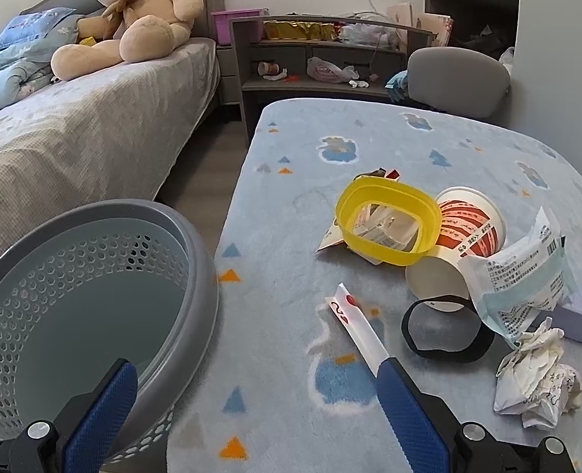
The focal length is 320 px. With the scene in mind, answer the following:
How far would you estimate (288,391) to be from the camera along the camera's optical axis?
17.8 cm

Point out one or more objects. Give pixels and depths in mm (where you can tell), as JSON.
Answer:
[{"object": "grey perforated trash basket", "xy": [88, 314], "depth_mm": 334}, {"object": "printed plastic wrapper", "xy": [517, 277], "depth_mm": 169}, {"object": "table", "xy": [360, 424], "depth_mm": 162}, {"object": "bed", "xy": [56, 136], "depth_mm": 498}, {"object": "big teddy bear", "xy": [135, 5]}, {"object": "playing card", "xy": [352, 317], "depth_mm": 209}]

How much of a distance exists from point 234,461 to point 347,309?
12.2 cm

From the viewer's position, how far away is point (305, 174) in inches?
14.61

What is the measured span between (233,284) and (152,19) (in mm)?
1126

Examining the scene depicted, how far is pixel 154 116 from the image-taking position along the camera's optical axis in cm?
89.6

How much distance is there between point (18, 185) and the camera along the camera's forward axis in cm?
40.8

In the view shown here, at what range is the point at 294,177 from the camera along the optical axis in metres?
0.367

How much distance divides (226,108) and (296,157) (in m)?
1.457

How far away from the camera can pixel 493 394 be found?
0.170 metres

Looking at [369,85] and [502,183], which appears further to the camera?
[369,85]

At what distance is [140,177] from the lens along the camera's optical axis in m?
0.836

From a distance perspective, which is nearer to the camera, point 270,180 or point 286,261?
point 286,261

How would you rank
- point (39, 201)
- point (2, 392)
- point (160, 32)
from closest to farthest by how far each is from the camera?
point (2, 392)
point (39, 201)
point (160, 32)

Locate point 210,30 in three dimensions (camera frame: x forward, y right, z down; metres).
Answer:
(1.395, -0.374, -1.090)

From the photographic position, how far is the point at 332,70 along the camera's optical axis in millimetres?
1228

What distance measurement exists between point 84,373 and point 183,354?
0.297m

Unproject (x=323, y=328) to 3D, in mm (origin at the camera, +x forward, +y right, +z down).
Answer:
(214, 23, 62)
